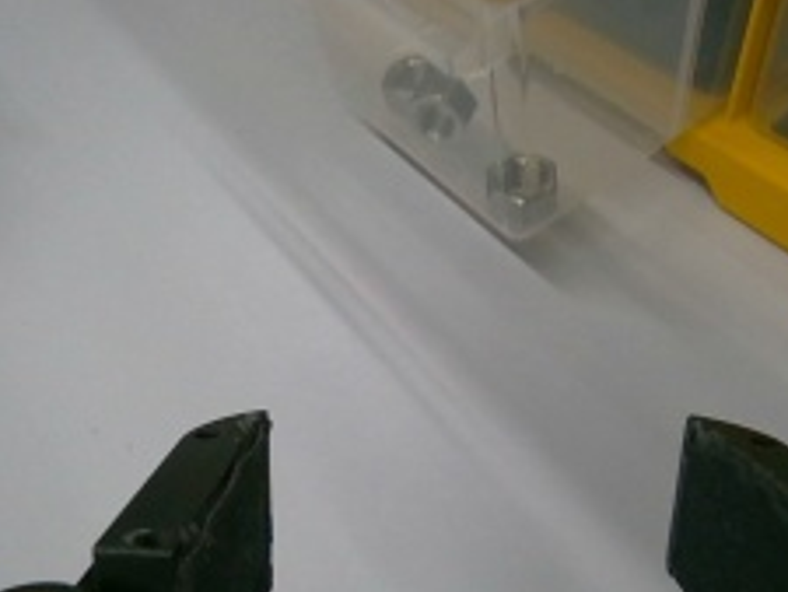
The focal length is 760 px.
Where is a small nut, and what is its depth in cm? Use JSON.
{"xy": [527, 173], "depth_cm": 23.3}
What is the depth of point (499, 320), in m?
0.253
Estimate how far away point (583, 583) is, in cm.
20.4
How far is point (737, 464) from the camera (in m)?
0.086
